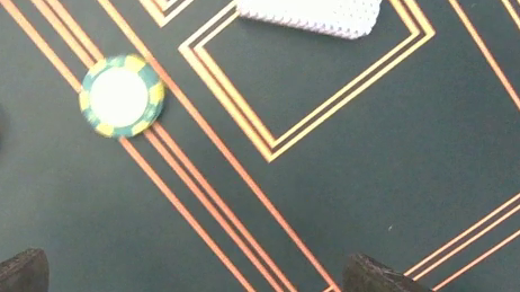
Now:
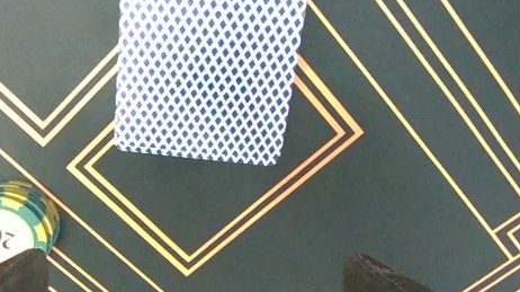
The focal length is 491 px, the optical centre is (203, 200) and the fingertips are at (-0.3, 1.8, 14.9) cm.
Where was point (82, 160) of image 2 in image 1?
[194, 41]
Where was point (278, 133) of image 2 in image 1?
[371, 11]
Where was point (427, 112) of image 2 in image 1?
[488, 19]
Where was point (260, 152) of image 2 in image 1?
[356, 28]
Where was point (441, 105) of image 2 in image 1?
[501, 14]
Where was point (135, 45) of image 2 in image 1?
out of view
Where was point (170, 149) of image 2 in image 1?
[283, 20]
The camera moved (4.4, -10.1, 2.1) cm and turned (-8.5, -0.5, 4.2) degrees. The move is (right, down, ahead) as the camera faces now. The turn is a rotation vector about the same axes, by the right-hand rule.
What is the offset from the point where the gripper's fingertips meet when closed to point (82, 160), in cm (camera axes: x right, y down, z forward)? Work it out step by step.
Match in image 1: (194, 41)
Lens distortion: small
Without the rotation = (194, 41) rotated by (8.5, 0.5, -4.2) degrees = (183, -43)
Parallax in y = -43 - 160 = -203 px
Pixels from centre = -43 - 200 = -243 px
Depth = (focal length · move down - pixels from centre · move ahead) / parallax = (491 · (-10.1) - (-243) · 2.1) / (-203) = (-4959.1 - (-510.3)) / (-203) = -4448.8 / (-203) = 21.9 cm
Right of the camera = (x - centre x) · depth / focal length = (82 - 203) · 21.9 / 491 = -5.4 cm
Down from the camera = (y - centre y) · depth / focal length = (160 - 200) · 21.9 / 491 = -1.8 cm
Offset = (right, down, depth) - fingertips = (-5.4, -1.8, 21.9) - (-0.3, 1.8, 14.9) = (-5.1, -3.6, 7.0) cm
Would closing now pinch that exact spot? no
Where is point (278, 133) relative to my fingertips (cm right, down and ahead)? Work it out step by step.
Match in image 1: (371, 11)
Lens distortion: small
Without the rotation = (371, 11) rotated by (8.5, 0.5, -4.2) degrees = (370, -92)
Parallax in y = -92 - 133 = -225 px
Pixels from centre = -92 - 200 = -292 px
Depth = (focal length · move down - pixels from centre · move ahead) / parallax = (491 · (-10.1) - (-292) · 2.1) / (-225) = (-4959.1 - (-613.2)) / (-225) = -4345.9 / (-225) = 19.3 cm
Right of the camera = (x - centre x) · depth / focal length = (278 - 203) · 19.3 / 491 = 2.9 cm
Down from the camera = (y - centre y) · depth / focal length = (133 - 200) · 19.3 / 491 = -2.6 cm
Offset = (right, down, depth) - fingertips = (2.9, -2.6, 19.3) - (-0.3, 1.8, 14.9) = (3.2, -4.4, 4.4) cm
Would closing now pinch that exact spot? no
